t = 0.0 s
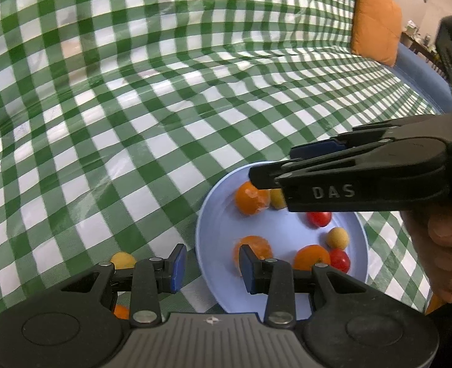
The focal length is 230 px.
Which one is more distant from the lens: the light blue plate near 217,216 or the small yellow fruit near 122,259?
The light blue plate
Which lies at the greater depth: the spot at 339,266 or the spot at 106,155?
The spot at 106,155
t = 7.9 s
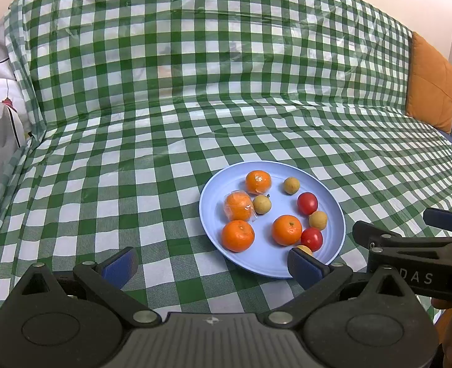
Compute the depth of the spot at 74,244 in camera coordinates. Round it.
About 9 in
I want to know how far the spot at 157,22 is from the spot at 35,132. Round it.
About 15 in
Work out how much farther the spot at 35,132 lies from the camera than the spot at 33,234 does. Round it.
About 6 in
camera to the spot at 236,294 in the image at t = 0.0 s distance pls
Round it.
About 8 in
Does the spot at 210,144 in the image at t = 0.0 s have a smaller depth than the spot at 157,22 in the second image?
Yes
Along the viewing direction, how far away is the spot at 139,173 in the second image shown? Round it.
About 14 in
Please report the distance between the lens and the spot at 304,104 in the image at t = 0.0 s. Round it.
About 16 in
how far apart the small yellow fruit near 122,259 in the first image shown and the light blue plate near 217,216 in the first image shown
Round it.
About 4 in
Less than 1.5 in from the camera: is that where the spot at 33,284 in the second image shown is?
No
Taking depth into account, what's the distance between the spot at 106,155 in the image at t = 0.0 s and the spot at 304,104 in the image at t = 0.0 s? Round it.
About 14 in
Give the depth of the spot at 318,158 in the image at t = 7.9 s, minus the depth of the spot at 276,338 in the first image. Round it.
15 in
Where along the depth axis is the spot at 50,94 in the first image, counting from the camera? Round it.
About 11 in
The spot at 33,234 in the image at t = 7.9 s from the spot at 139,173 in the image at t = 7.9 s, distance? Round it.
About 8 in
